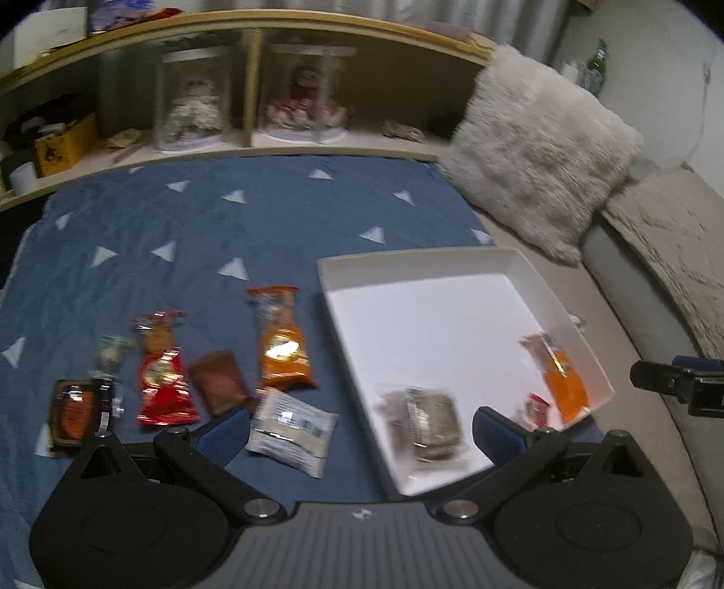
[request] So how far is the blue bedspread at (226, 218) from pixel (269, 375) (centimeters)? Say it as you would aloud.
[reply] Twenty-eight centimetres
[request] What's the depth of pixel (453, 517) in this frame (centimeters)? Say it as you would aloud.
[reply] Five centimetres
[request] Any idea how far pixel (111, 108) is from pixel (453, 517) (centimeters)? Say it as you would aloud.
[reply] One hundred six centimetres
[request] What's the camera depth reading for pixel (364, 340) (centimeters)? Say it as you would aloud.
[reply] Forty centimetres
